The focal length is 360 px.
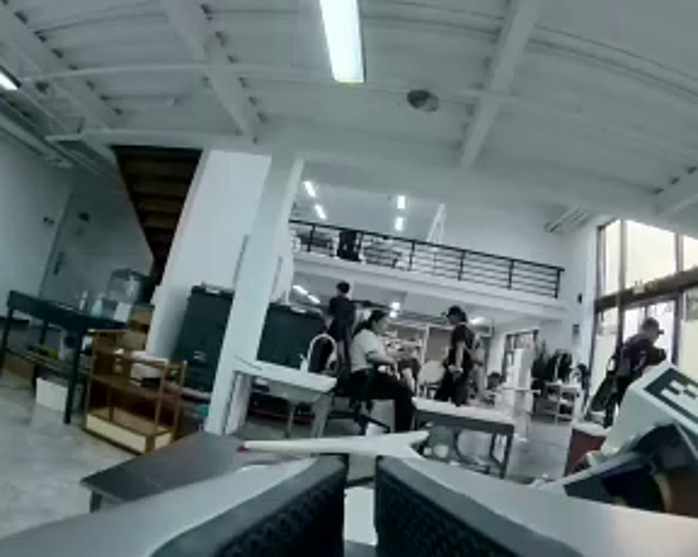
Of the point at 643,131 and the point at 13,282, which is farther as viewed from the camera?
the point at 13,282

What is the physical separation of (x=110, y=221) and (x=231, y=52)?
11.227 ft

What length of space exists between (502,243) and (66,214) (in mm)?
6397

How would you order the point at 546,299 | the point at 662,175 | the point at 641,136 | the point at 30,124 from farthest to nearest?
the point at 546,299
the point at 30,124
the point at 662,175
the point at 641,136

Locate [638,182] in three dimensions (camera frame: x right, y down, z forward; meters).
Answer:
(2.602, -0.860, 2.728)

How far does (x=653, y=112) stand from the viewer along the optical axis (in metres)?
1.908

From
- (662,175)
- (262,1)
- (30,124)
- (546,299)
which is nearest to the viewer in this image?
(262,1)

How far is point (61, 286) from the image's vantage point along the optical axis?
4.432 meters

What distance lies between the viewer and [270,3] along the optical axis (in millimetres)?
1884

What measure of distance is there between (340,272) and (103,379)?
3276mm

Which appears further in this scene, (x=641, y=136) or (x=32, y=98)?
(x=32, y=98)

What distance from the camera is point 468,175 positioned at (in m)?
2.951

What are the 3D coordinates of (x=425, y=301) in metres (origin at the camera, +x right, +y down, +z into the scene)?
(1.076, 0.327, 5.095)

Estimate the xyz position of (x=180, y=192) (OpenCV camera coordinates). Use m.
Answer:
(-2.056, -1.047, 4.194)

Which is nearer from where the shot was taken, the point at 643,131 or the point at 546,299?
the point at 643,131

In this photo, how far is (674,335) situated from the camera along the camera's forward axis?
13.981ft

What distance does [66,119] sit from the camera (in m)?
3.481

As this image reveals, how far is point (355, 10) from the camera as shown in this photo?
4.991 feet

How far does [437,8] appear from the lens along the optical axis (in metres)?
1.709

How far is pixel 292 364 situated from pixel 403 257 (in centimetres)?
264.1

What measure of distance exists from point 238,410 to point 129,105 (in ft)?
10.470

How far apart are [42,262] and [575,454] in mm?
6518

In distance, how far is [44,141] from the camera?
3.720 meters
